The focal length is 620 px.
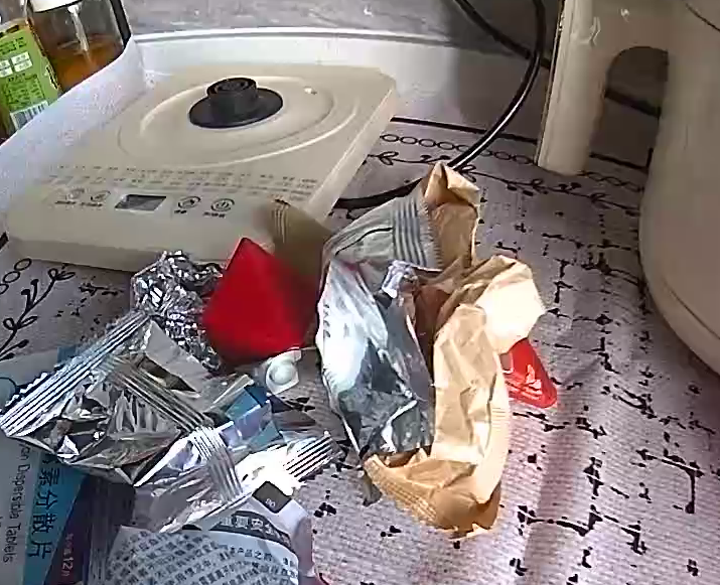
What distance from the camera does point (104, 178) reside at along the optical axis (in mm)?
316

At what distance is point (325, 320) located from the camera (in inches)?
6.88

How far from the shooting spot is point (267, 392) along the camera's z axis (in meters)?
0.176

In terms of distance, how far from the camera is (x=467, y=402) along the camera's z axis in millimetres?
165

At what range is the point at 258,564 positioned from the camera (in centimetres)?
11.9

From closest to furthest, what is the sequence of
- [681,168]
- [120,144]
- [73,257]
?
[681,168] → [73,257] → [120,144]

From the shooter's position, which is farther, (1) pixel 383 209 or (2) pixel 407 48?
(2) pixel 407 48

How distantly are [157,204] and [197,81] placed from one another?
0.548 ft

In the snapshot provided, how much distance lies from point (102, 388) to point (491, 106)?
31.9 cm

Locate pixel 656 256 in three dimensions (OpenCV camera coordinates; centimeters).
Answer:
(13.0, -2.4, 25.1)

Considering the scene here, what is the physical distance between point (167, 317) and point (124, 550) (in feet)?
0.382

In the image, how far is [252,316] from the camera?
0.655ft

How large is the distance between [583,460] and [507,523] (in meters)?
0.039

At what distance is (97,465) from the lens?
0.158 m

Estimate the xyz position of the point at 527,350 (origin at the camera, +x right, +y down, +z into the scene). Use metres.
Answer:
(0.053, 0.016, 0.190)

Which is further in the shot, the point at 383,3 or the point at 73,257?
the point at 383,3

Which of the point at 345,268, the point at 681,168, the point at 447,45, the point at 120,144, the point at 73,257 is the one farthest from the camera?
the point at 447,45

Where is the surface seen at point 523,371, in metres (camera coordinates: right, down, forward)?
(0.050, 0.021, 0.182)

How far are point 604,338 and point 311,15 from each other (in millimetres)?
298

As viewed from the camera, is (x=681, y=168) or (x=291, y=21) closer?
(x=681, y=168)

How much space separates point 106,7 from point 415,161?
24.6cm

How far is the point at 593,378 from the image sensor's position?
9.21 inches

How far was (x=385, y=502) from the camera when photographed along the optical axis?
19.6 centimetres
